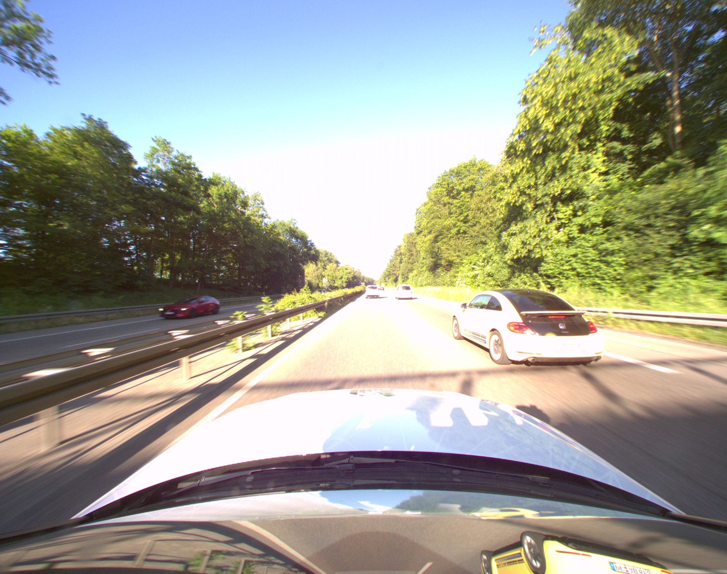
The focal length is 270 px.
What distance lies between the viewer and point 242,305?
3105 centimetres

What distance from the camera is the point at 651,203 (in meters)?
11.0

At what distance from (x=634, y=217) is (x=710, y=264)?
377 centimetres

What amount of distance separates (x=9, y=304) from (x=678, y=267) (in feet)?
99.5

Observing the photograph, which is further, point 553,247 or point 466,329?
point 553,247

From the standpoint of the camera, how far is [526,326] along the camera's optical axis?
4.45 metres

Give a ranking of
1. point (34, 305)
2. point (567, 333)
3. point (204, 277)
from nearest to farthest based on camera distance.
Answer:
1. point (567, 333)
2. point (34, 305)
3. point (204, 277)

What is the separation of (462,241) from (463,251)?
5513 mm

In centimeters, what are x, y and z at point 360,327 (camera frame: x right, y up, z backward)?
(-30, -158, -1039)

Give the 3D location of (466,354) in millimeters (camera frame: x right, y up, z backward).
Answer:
(2217, -1547, -6134)

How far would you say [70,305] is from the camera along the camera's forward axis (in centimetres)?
1840

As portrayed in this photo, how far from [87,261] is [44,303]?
382cm

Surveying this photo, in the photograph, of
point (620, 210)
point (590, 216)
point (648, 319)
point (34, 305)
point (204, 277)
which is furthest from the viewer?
point (204, 277)

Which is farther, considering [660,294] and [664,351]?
[660,294]

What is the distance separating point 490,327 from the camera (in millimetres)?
5715

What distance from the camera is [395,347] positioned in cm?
690

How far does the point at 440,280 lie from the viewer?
46015 millimetres

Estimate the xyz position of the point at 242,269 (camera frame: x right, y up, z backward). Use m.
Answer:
(-18.67, 2.39, -40.39)

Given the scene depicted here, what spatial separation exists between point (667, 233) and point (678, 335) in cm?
585

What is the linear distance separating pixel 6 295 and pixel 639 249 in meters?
32.5

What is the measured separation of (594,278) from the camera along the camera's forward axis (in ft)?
46.5

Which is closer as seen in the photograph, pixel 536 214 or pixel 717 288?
pixel 717 288

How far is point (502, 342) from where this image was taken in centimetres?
521
